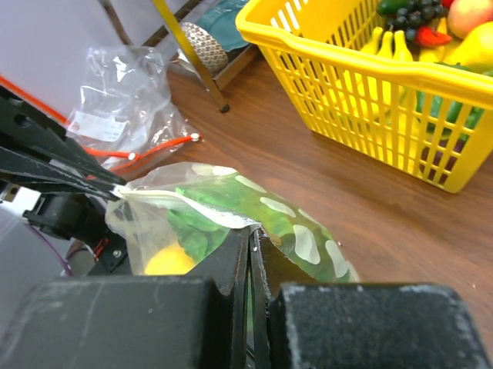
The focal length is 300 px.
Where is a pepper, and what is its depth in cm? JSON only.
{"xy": [430, 38], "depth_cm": 46.1}
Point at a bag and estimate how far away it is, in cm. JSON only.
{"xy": [175, 213], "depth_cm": 21.0}
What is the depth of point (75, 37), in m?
0.68
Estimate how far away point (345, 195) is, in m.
0.47
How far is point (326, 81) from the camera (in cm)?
36.3
